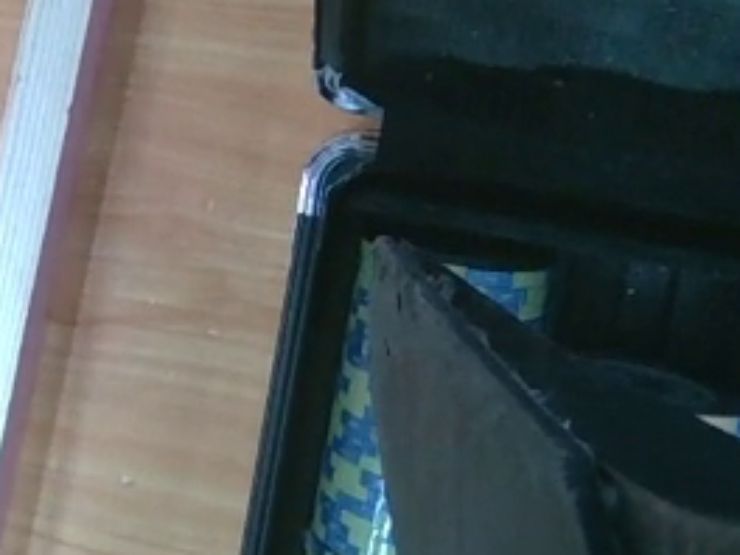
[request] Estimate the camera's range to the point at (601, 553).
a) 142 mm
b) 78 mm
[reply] b
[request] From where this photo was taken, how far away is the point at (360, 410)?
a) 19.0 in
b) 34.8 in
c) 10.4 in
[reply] c
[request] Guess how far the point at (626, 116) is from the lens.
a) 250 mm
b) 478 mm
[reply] a
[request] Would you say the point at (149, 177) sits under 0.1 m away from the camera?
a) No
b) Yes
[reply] a
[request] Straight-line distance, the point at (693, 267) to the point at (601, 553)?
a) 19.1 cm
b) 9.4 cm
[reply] a
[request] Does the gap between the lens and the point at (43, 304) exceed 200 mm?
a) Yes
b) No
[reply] a
